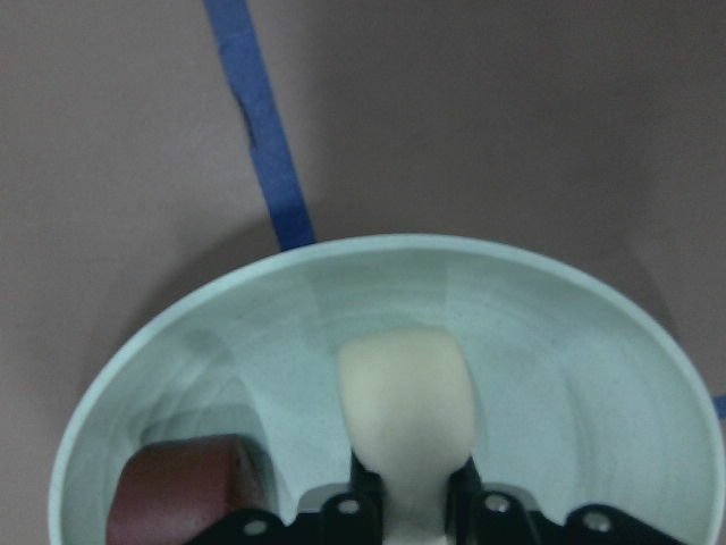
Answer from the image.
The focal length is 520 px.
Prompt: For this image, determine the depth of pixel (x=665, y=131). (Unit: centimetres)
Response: 14.3 cm

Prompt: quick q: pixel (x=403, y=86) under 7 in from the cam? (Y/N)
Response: Y

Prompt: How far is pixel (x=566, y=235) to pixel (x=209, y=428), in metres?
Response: 0.123 m

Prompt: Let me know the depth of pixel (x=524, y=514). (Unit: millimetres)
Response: 110 mm

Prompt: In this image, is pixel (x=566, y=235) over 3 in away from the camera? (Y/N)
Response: Y

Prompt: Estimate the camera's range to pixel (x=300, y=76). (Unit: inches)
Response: 5.3 in

